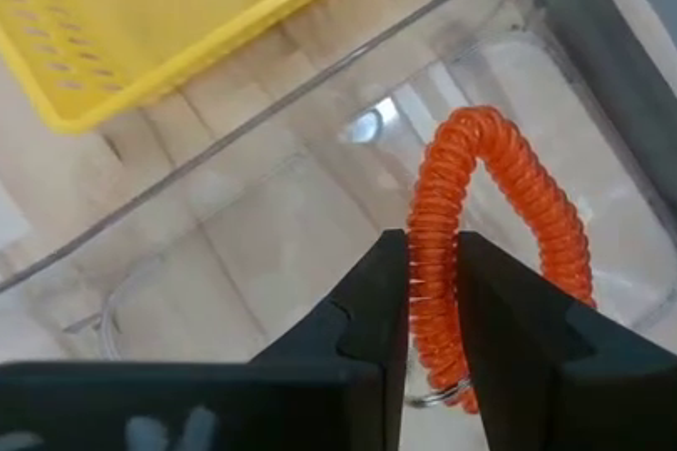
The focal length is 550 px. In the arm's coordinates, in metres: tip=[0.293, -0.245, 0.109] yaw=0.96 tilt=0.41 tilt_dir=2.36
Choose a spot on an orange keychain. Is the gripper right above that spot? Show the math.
Orange keychain: at (435, 226)
Going straight down, the gripper lands at: (434, 247)
Gap right in the picture ~ 0.000 m
Gap up in the picture ~ 0.005 m
Picture right, in the arm's axes = (cos(yaw), sin(yaw)) = (cos(0.96), sin(0.96)) = (0.574, 0.819)
Picture up, in the arm's axes = (-sin(yaw), cos(yaw)) = (-0.819, 0.574)
Move = gap right * picture right + gap up * picture up = 0.000 * (0.574, 0.819) + 0.005 * (-0.819, 0.574) = (-0.004, 0.003) m
Target = tip + move = (0.293, -0.245) + (-0.004, 0.003) = (0.289, -0.242) m
Distance to move = sqrt((-0.004)**2 + 0.003**2) = 0.005 m
Lined up (within 0.02 m)? 0.005 < 0.02, so yes
